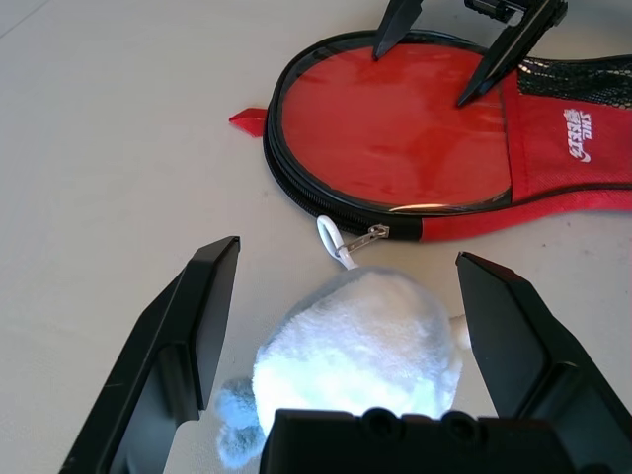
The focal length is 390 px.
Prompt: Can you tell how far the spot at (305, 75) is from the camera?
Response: 274 millimeters.

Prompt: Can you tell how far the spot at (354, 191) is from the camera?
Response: 226 millimeters.

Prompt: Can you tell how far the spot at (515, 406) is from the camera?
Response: 89 millimeters.

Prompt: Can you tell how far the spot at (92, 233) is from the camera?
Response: 236 millimeters.

